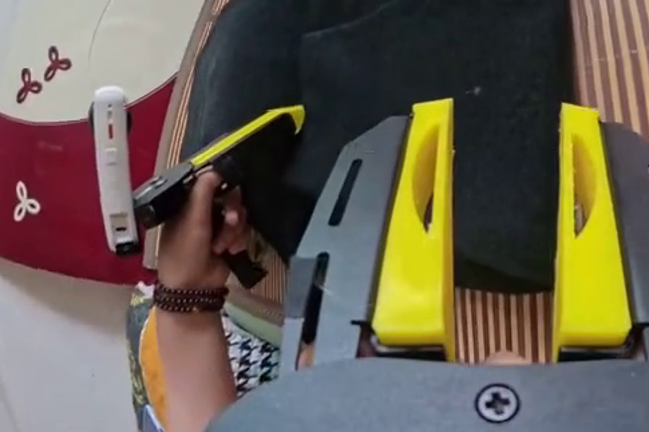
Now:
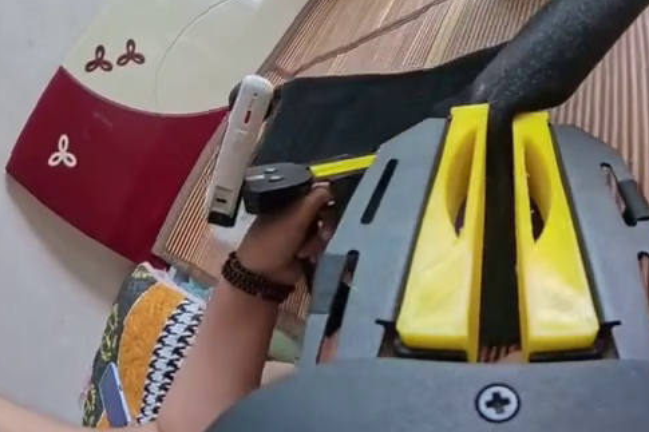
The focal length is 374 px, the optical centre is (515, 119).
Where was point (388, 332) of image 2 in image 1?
on the gripper
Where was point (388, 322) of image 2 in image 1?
on the gripper
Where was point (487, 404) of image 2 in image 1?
on the gripper
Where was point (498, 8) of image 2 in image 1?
out of view
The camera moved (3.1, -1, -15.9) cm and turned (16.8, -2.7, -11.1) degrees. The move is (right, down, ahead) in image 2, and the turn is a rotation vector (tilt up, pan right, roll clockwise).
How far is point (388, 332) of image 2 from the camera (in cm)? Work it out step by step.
In image 1: it moves with the camera, so can't triangulate
Depth ≈ 5.9 cm
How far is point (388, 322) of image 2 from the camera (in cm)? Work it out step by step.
In image 1: it moves with the camera, so can't triangulate
Depth ≈ 6.0 cm
